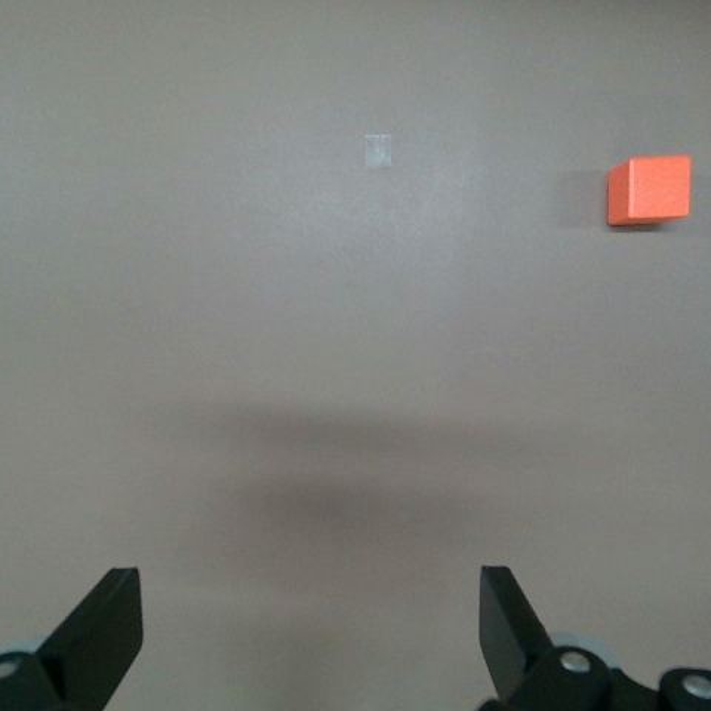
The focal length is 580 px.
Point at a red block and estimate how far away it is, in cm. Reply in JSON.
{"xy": [648, 188], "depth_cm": 47.4}
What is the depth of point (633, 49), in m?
0.50
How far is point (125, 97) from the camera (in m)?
0.54
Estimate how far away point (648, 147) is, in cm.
51.3
